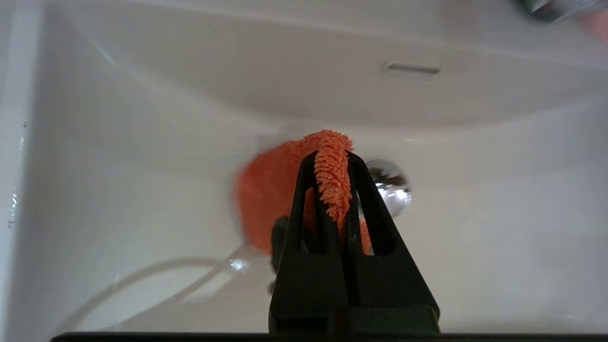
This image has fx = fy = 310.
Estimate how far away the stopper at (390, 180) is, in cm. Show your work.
Physical size: about 6.5 cm
Endpoints: (380, 159), (405, 209)
Size in pixels = sqrt((405 - 380)^2 + (209 - 159)^2) = 56 px
Depth = focal length * physical size / size in pixels = 310 * 6.5 / 56 = 36.0 cm
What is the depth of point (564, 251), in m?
0.38
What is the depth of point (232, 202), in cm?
30.5
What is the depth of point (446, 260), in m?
0.36
